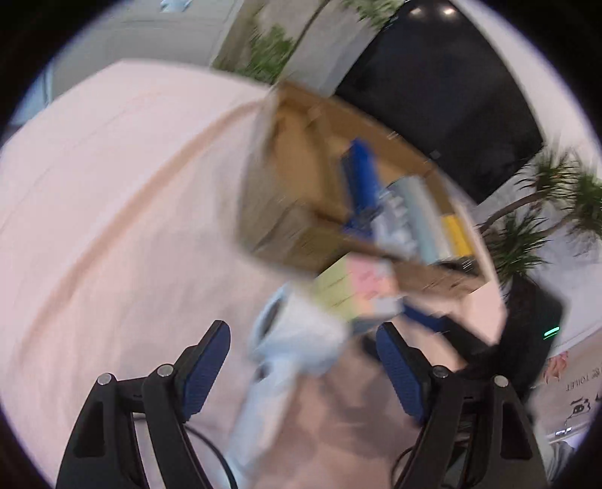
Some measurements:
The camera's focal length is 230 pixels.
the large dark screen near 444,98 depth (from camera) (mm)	644
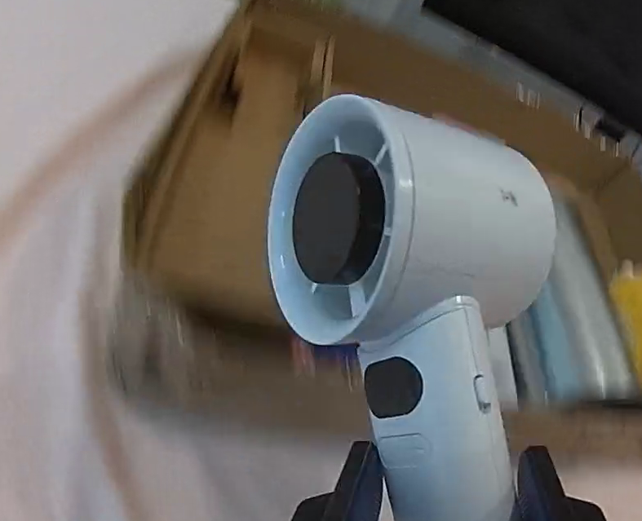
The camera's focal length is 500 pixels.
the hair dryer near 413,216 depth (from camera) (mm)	97
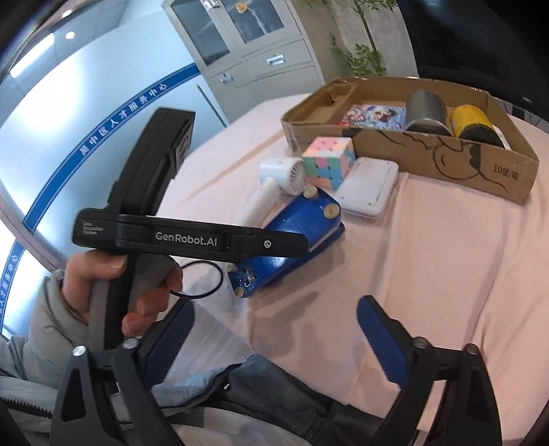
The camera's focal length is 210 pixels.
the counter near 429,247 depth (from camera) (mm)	193
